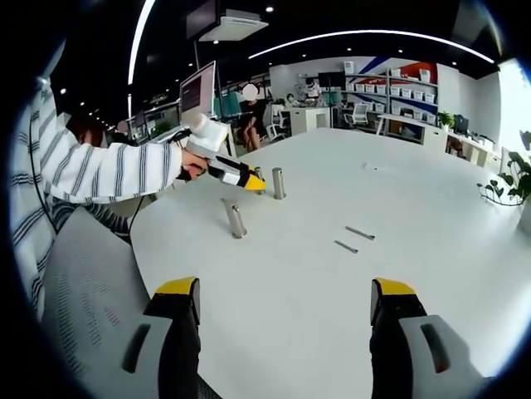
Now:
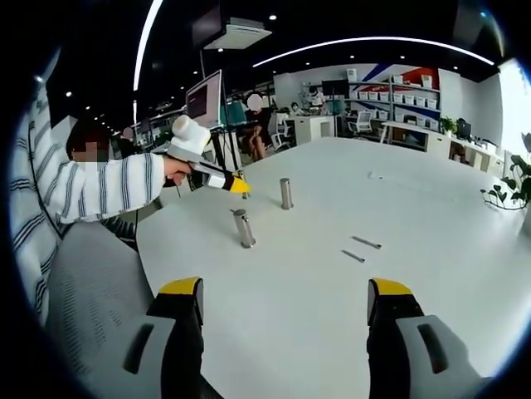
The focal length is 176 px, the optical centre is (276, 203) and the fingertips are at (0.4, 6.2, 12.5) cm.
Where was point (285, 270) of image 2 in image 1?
[277, 261]
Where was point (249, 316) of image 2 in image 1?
[241, 309]
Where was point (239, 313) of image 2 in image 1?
[231, 307]
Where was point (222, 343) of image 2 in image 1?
[216, 339]
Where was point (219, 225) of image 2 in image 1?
[211, 216]
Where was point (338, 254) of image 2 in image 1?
[331, 245]
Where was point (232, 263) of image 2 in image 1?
[225, 255]
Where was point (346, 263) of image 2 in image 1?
[339, 254]
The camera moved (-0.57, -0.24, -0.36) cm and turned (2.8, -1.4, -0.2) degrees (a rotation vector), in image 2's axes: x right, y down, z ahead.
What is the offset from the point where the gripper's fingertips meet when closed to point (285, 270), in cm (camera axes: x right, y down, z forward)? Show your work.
Same point in image 1: (277, 261)
Lens distortion: small
With the camera's turn undone = (277, 261) rotated by (-2.8, 1.4, 0.2) degrees = (281, 271)
Parallax in x = 281 - 285 = -4 px, too small to triangulate
Depth ≈ 23.7 cm
Right of the camera ≈ 1.3 cm
Down from the camera ≈ 9.4 cm
Offset = (right, down, depth) - fingertips = (1.3, 9.4, 23.7) - (0.4, 6.2, 12.5) = (0.9, 3.2, 11.2) cm
If I closed now, would that point be between the fingertips? no
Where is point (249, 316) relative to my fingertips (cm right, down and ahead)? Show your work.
Same point in image 1: (241, 309)
Lens distortion: too large to triangulate
Depth ≈ 17.8 cm
Right of the camera ≈ -3.3 cm
Down from the camera ≈ 13.4 cm
Offset = (right, down, depth) - fingertips = (-3.3, 13.4, 17.8) - (0.4, 6.2, 12.5) = (-3.7, 7.2, 5.3) cm
If I closed now, would that point be between the fingertips? no
